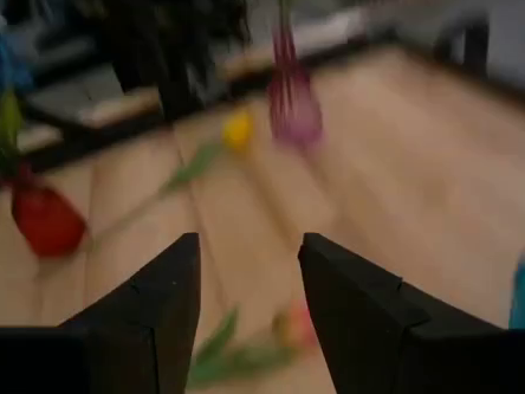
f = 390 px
How big is the gap between the gripper tips and the red vase? Reply in plain English. If it isn't there, say "not visible". The red vase sits 37.2cm from the gripper's fingertips.
